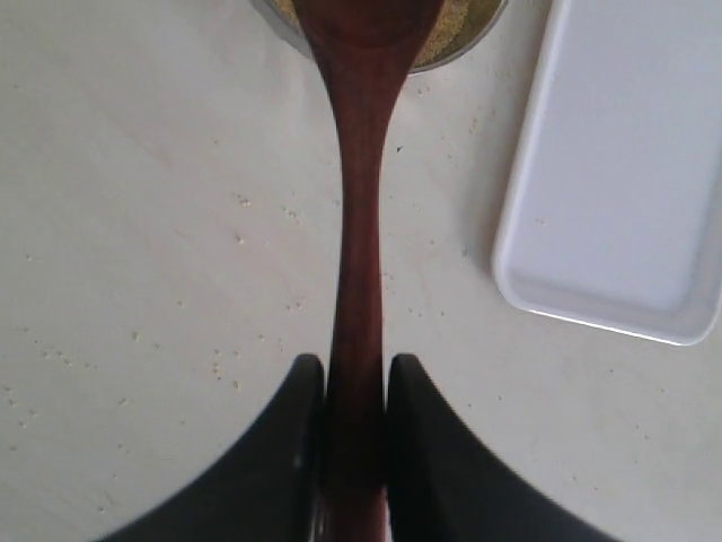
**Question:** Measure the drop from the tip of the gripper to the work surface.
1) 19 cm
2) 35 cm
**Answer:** 1

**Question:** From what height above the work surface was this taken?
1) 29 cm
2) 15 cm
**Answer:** 1

